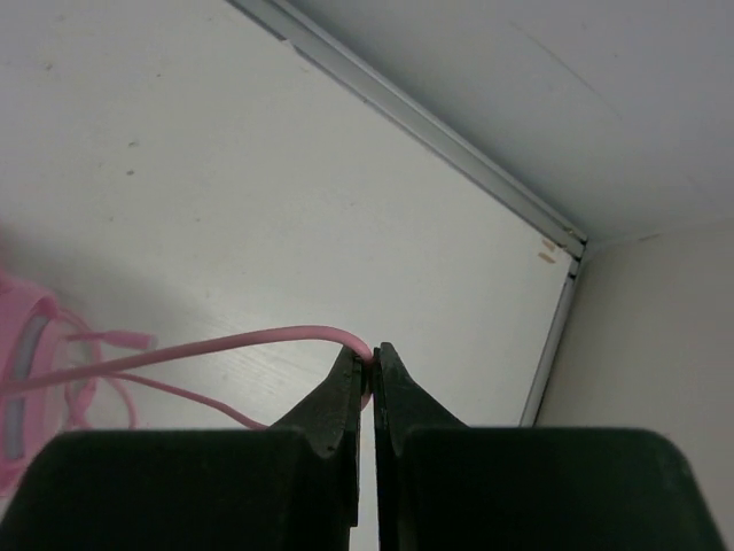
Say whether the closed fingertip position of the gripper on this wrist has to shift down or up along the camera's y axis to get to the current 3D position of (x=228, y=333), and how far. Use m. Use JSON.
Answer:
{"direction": "down", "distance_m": 0.030}

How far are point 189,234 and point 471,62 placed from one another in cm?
35.5

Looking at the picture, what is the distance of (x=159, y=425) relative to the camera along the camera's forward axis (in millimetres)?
408

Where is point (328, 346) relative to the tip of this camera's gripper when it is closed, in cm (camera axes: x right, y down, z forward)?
(-4.5, 4.9, 33.5)

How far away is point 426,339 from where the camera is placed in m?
0.54

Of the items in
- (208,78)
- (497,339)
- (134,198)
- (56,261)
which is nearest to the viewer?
(56,261)

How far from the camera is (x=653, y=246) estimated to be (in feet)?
2.03

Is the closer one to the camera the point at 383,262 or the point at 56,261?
the point at 56,261

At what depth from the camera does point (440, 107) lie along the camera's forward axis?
0.58 m

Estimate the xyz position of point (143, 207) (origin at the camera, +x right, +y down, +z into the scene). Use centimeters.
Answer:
(-21.1, -6.6, 41.3)

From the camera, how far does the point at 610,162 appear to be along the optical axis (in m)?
0.55

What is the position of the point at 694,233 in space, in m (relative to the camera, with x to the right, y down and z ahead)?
(0.415, -0.058, 0.575)

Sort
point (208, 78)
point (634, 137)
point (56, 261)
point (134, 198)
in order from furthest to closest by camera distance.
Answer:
point (634, 137)
point (208, 78)
point (134, 198)
point (56, 261)

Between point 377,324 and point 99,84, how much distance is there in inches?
14.03

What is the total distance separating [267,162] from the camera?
0.47 metres

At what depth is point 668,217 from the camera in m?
0.59

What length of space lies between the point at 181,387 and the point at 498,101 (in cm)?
46.8

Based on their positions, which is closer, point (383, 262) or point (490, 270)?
point (383, 262)

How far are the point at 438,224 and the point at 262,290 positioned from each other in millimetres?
231

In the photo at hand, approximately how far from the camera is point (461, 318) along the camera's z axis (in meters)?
0.56

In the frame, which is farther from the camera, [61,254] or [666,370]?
[666,370]

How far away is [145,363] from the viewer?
0.41 meters

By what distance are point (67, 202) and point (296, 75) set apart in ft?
0.85

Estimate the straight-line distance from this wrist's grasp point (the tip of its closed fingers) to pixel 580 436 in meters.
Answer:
0.12

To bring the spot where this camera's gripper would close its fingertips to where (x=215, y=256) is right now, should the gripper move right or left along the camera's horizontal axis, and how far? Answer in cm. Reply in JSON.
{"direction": "left", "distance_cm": 15.1}

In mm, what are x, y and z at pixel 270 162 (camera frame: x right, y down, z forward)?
(-106, -121, 468)

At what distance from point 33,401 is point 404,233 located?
1.268 feet
